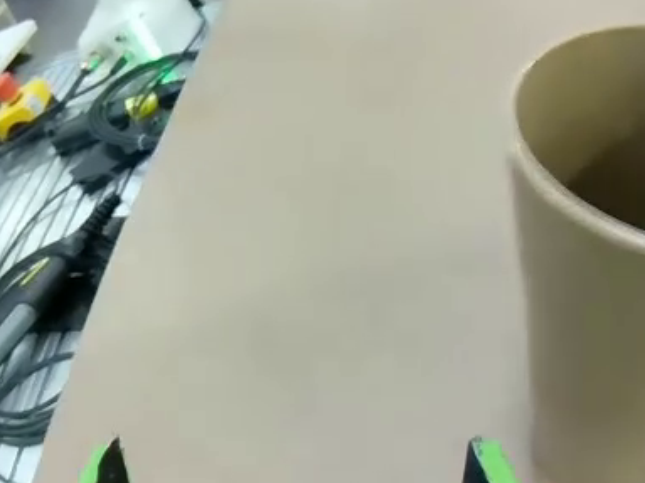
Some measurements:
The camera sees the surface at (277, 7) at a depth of 58.0 centimeters.
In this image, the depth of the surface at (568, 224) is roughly 11.5 centimeters.
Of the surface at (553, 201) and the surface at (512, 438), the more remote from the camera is the surface at (512, 438).
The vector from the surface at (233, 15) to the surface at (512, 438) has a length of 50.3 centimeters.
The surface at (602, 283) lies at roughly 11.9 centimeters from the camera.
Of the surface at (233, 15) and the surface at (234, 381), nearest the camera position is the surface at (234, 381).
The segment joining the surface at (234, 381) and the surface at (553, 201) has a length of 21.6 centimeters.
